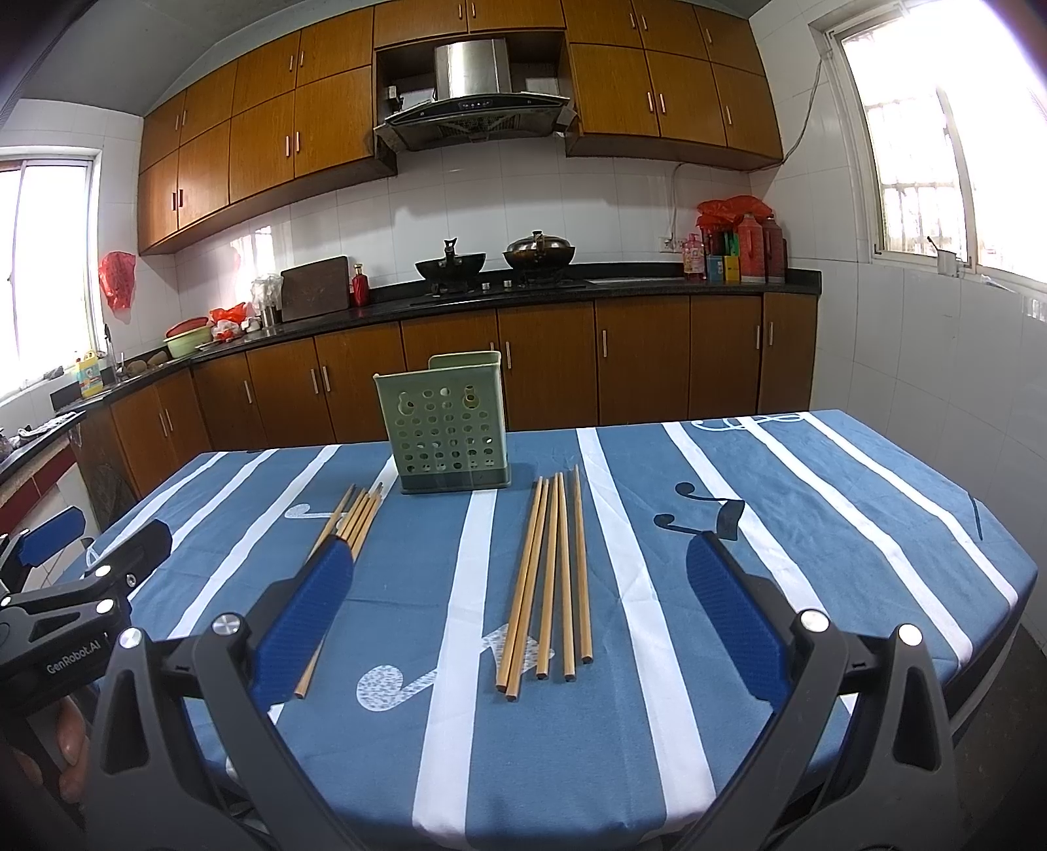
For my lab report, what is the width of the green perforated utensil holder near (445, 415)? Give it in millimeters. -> Roughly 129 mm
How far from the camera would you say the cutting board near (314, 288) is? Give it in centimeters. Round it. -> Roughly 188 cm
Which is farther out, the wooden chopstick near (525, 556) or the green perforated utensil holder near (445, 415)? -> The green perforated utensil holder
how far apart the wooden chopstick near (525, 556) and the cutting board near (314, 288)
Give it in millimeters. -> Roughly 2093 mm
